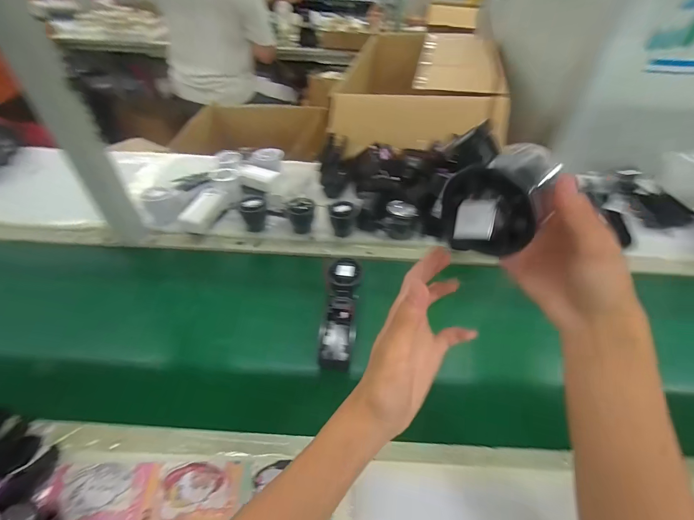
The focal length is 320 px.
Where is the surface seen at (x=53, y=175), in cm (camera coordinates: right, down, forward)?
(-71.2, -20.6, 78.3)

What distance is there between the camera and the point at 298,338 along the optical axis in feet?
1.734

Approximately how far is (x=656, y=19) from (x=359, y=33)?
1424 millimetres

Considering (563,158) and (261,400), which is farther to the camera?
(563,158)

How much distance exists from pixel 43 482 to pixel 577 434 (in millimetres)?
483

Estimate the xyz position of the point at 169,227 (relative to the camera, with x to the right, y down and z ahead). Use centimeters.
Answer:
(-32.4, -5.9, 59.2)

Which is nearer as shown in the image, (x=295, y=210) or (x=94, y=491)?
(x=94, y=491)

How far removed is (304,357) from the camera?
20.80 inches

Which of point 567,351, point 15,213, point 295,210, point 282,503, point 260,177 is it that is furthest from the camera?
point 15,213

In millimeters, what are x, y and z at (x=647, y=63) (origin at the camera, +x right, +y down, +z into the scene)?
(631, -413, 677)

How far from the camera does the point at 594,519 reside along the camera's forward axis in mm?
238

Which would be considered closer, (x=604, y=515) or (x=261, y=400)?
(x=604, y=515)

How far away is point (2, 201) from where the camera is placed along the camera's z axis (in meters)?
0.705

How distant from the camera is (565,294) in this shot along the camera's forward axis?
234 millimetres

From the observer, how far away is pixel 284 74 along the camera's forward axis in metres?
1.980

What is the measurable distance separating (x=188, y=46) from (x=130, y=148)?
72.0 centimetres

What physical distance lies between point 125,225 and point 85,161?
12.6 cm

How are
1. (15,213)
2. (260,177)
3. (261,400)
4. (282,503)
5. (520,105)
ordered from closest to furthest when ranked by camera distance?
(282,503), (261,400), (260,177), (15,213), (520,105)

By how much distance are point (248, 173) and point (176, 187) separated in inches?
5.51

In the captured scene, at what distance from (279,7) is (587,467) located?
92.38 inches

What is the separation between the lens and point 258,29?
148.1cm

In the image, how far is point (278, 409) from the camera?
49.4 cm

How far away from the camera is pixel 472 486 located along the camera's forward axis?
325 millimetres
